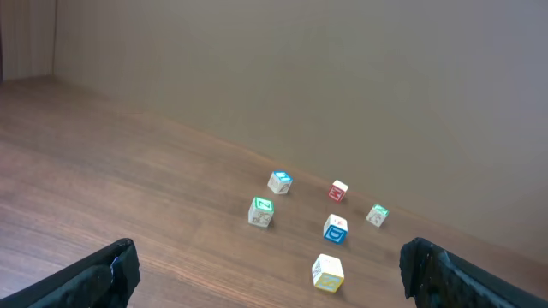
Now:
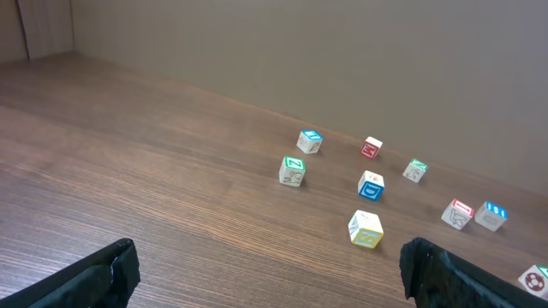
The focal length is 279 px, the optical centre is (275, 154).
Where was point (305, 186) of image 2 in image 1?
[273, 227]
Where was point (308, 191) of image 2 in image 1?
[276, 232]
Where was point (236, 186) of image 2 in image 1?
[205, 225]
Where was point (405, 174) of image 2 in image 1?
[368, 219]
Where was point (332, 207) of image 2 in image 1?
[298, 249]
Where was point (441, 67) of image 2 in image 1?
[401, 121]
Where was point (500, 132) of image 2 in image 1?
[452, 183]
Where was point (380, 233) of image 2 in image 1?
[341, 277]
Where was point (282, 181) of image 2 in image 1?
[250, 221]
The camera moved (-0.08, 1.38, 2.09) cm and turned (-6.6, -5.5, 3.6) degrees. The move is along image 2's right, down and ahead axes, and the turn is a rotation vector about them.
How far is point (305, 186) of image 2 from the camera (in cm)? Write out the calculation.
Same point in image 1: (273, 227)
Lens distortion: small
Without the rotation = (273, 227) rotated by (6.6, 5.5, -3.6) degrees = (303, 193)
Disparity in y = 193 - 186 = 7 px, too small to triangulate
Depth ~ 41.2 cm
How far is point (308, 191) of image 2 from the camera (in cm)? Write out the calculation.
Same point in image 1: (276, 232)
Lens distortion: small
Without the rotation = (276, 232) rotated by (6.6, 5.5, -3.6) degrees = (306, 198)
Disparity in y = 198 - 191 = 7 px, too small to triangulate
Depth ~ 40.6 cm
